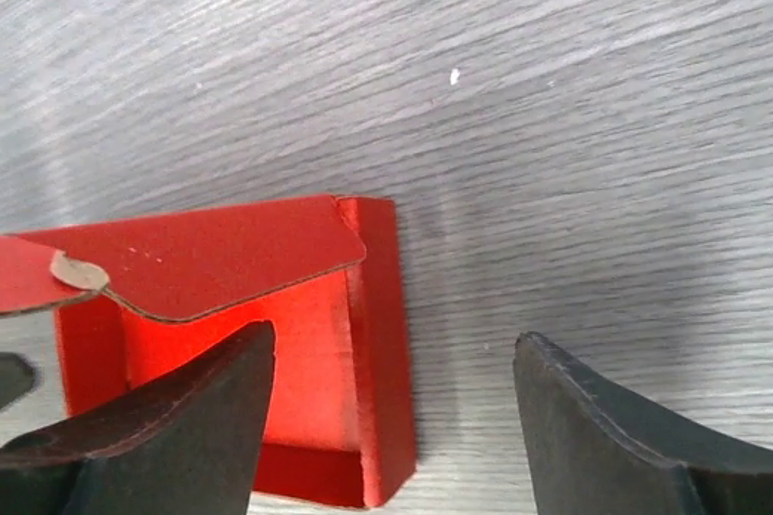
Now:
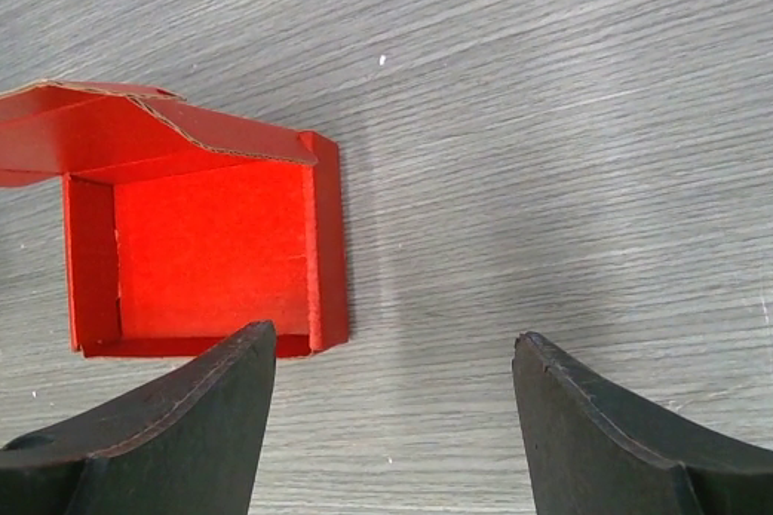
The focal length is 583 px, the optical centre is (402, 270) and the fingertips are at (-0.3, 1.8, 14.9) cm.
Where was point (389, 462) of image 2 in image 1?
out of view
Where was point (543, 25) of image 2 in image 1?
[717, 20]
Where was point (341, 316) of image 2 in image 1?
[406, 439]
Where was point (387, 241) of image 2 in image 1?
[468, 338]
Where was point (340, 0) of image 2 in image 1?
out of view
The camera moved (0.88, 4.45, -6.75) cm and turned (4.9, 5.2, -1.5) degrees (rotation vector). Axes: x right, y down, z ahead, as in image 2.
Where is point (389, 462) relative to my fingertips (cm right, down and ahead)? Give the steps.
Match in image 1: out of view, so can't triangulate
Depth ≈ 22.8 cm
Right of the camera = (x - centre x) × depth / focal length = (389 - 402) × 22.8 / 583 = -0.5 cm
Down from the camera = (y - centre y) × depth / focal length = (462 - 270) × 22.8 / 583 = 7.5 cm
From the fingertips = (right, down, depth) - fingertips = (-0.5, 7.5, 22.8) - (-0.3, 1.8, 14.9) = (-0.2, 5.7, 7.9) cm
Between the fingers? no
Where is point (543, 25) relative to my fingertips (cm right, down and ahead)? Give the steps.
Match in image 1: (717, 20)
Lens distortion: small
Corrected for the turn = (717, 20) rotated by (-4.9, -5.2, 1.5) degrees = (649, 93)
Parallax in x = 649 - 543 = 106 px
Pixels from centre = 649 - 402 = 247 px
Depth = (focal length × move right - pixels from centre × move ahead) / parallax = (583 × 0.88 - 247 × (-6.75)) / 106 = (513.04 - (-1667.25)) / 106 = 2180.29 / 106 = 20.6 cm
Right of the camera = (x - centre x) × depth / focal length = (543 - 402) × 20.6 / 583 = 5.0 cm
Down from the camera = (y - centre y) × depth / focal length = (25 - 270) × 20.6 / 583 = -8.7 cm
From the fingertips = (right, down, depth) - fingertips = (5.0, -8.7, 20.6) - (-0.3, 1.8, 14.9) = (5.3, -10.5, 5.7) cm
Between the fingers? no
